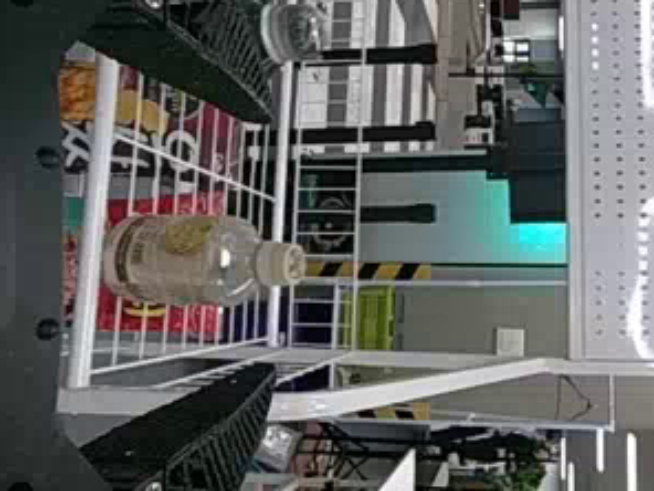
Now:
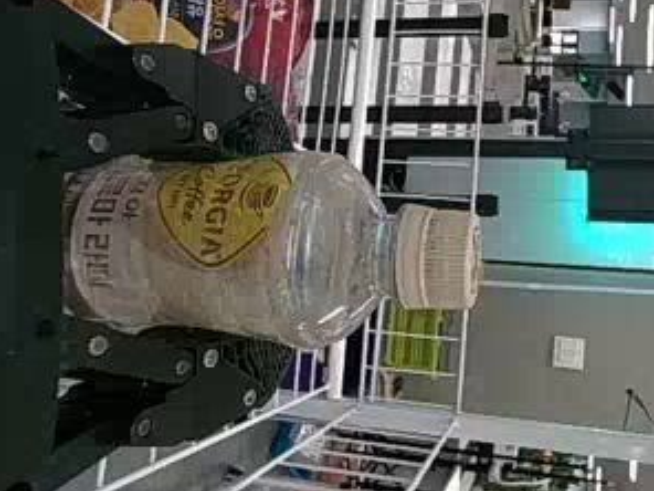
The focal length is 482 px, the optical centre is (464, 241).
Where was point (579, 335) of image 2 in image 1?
[519, 326]
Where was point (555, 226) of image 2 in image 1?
[486, 229]
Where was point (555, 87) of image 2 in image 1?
[509, 95]
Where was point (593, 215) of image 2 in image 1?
[514, 218]
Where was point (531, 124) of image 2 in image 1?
[486, 132]
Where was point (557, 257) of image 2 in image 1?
[496, 257]
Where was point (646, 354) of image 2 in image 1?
hidden
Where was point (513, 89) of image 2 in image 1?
[467, 99]
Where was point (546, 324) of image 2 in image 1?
[489, 317]
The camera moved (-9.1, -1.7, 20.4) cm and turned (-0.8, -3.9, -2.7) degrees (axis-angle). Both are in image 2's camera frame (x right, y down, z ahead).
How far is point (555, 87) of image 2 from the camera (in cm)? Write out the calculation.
Same point in image 1: (509, 95)
Lens distortion: small
Without the rotation = (509, 95) rotated by (0.8, 3.9, 2.7) degrees = (550, 89)
Shift in x = 550 − 555 = -5 px, too small to triangulate
Depth ≈ 845.1 cm
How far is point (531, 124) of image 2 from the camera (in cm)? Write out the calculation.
Same point in image 1: (486, 132)
Lens distortion: small
Without the rotation = (486, 132) rotated by (0.8, 3.9, 2.7) degrees = (524, 126)
Shift in x = 524 − 531 = -7 px, too small to triangulate
Depth ≈ 839.4 cm
